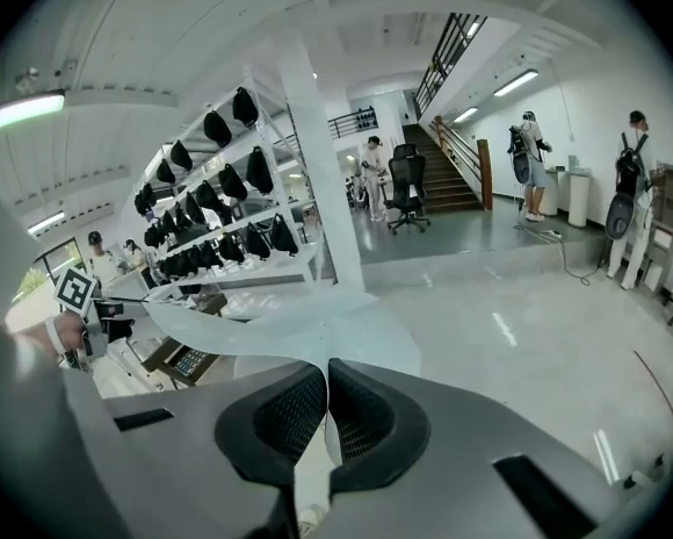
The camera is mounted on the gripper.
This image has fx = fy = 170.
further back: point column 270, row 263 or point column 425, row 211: point column 425, row 211
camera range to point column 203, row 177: 1.00 m
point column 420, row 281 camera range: 1.67 m
